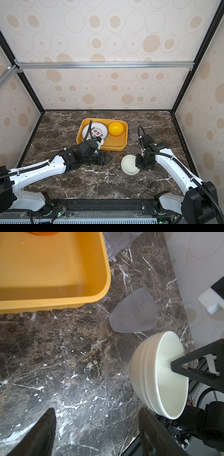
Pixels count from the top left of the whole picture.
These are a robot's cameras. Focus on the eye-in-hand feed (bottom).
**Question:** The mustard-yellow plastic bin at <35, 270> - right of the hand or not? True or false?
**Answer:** False

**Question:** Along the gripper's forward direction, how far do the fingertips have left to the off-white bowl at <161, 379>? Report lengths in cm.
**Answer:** Along the gripper's pointing direction, the off-white bowl at <161, 379> lies ahead of the fingertips by 11 centimetres.

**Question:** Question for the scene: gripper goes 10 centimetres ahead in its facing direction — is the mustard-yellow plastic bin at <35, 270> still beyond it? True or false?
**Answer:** True

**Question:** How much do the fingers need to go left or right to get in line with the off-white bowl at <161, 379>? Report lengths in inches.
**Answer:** The off-center distance of the off-white bowl at <161, 379> from the gripper centerline is 5 inches to the right.

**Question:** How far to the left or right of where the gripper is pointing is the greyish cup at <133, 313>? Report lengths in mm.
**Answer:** The left-right offset of the greyish cup at <133, 313> with respect to the end effector is 64 millimetres to the right.

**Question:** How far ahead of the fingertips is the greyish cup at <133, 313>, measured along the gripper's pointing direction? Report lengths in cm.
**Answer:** Along the tool axis, the greyish cup at <133, 313> sits beyond the tool tip by 15 centimetres.

